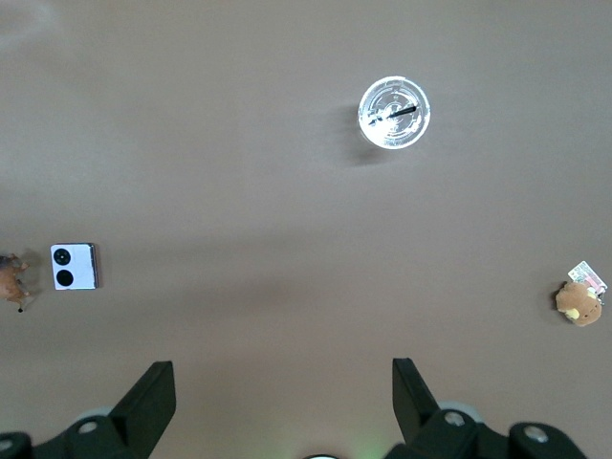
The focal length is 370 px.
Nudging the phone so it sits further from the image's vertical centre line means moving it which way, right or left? left
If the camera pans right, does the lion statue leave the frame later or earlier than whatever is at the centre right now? earlier
